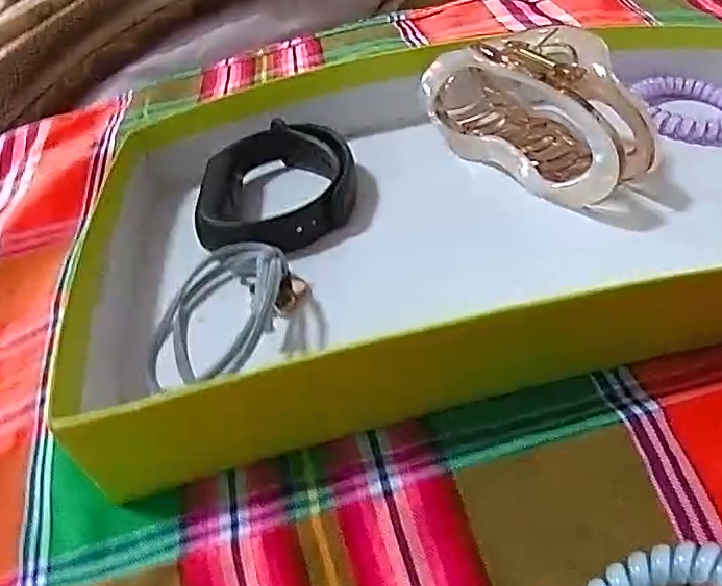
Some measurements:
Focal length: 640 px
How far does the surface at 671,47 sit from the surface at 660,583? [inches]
9 in
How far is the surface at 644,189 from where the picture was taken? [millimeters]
202 mm
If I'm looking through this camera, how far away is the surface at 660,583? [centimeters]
10 cm
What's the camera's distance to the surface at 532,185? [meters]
0.21 m
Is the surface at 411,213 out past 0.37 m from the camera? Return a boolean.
false
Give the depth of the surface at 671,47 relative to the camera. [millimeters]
244 mm
